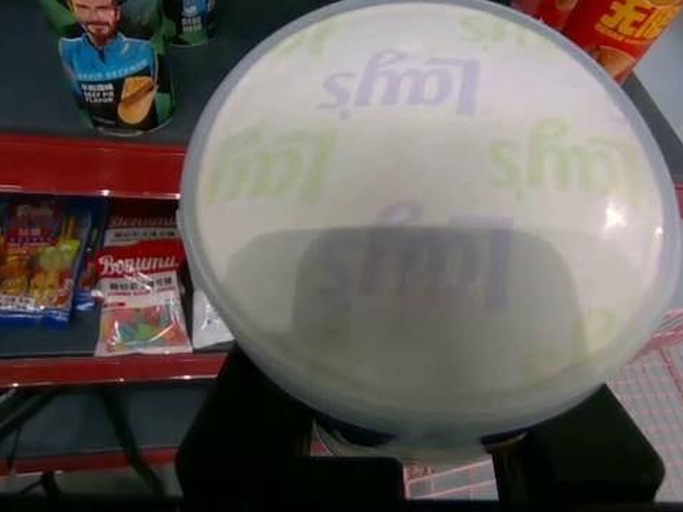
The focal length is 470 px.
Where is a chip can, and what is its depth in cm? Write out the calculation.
Position in the image: (108, 30)
Endpoints: (64, 70), (165, 57)
Size in the image = √((165 - 64)² + (70 - 57)²) = 102 px
Physical size ≈ 6.0 cm
Distance = focal length · physical size / size in the image = 470 · 6.0 / 102 = 27.6 cm
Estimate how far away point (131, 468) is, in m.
0.947
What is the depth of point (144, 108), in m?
0.316
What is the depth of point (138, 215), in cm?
74.6
